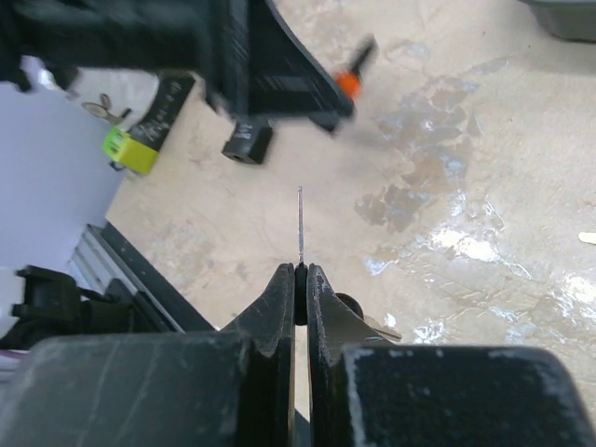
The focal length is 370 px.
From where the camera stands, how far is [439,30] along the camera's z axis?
0.338 m

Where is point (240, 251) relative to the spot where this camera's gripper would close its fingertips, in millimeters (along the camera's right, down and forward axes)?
(-71, 8, 264)

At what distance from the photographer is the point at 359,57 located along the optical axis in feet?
0.819

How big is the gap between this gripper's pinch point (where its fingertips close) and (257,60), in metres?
0.146

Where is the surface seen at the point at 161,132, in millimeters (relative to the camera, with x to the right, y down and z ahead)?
(-236, -158, 598)

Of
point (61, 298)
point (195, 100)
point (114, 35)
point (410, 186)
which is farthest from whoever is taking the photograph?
point (195, 100)

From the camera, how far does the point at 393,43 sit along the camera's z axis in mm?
367

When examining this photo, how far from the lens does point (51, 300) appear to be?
39.0 centimetres

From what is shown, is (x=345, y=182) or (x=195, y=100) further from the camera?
(x=195, y=100)

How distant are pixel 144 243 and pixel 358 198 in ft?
1.198

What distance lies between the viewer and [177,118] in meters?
0.606

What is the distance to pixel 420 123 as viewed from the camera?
1.051 feet

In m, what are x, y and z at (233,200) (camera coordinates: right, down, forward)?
(-0.088, -0.035, 0.450)

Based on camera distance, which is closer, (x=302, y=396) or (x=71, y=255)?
(x=302, y=396)

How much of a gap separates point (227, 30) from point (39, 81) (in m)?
0.525

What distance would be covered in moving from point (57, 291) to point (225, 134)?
0.279 meters

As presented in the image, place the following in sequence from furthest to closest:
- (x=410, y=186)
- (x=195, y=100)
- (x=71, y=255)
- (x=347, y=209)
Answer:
1. (x=71, y=255)
2. (x=195, y=100)
3. (x=347, y=209)
4. (x=410, y=186)

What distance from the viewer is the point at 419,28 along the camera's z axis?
35.2cm

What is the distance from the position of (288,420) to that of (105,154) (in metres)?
0.711

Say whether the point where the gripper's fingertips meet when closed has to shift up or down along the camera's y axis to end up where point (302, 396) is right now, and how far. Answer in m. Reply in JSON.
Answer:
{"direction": "down", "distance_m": 0.125}

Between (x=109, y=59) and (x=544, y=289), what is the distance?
12.21 inches

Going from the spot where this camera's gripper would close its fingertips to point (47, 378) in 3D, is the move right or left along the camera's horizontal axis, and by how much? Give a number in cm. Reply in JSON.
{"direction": "left", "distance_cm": 2.1}

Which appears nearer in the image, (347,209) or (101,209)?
(347,209)

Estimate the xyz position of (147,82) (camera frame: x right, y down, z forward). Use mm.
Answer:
(-240, -224, 553)

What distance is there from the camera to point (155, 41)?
22.0 centimetres

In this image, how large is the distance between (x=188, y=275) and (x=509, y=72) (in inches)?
15.64

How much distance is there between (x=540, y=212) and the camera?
24.3cm
